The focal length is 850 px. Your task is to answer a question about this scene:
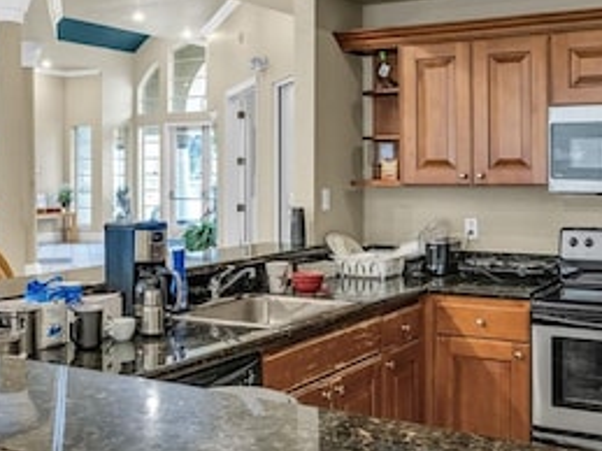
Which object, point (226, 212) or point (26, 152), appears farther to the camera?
point (226, 212)

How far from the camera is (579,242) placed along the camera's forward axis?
160 inches

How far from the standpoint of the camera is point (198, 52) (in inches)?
496

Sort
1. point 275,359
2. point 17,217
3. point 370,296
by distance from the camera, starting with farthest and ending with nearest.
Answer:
point 17,217 > point 370,296 > point 275,359

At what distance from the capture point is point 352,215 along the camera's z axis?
4.61 m

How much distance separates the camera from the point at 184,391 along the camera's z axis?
1.29 m

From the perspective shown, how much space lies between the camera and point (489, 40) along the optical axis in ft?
13.2

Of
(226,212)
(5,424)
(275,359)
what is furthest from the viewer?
(226,212)

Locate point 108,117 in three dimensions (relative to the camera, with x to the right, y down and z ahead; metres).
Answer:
(-3.40, -1.92, 14.85)

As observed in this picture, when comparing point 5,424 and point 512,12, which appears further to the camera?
point 512,12

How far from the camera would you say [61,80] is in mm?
15553

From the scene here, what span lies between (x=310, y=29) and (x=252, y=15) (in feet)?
12.9

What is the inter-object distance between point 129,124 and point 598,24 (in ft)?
38.9

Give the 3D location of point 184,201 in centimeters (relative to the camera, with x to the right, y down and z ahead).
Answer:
(-175, -38, 1278)

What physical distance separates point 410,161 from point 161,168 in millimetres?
9239

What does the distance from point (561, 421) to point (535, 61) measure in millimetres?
1625

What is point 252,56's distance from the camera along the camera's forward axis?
7873mm

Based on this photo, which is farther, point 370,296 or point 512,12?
point 512,12

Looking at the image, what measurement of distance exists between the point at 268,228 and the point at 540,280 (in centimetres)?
376

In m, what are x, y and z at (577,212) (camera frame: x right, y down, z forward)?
(1.36, -0.07, 4.16)

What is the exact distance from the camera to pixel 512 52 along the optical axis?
3.98 metres

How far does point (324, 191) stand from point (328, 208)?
0.10 meters

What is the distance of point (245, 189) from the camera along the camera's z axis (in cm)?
830
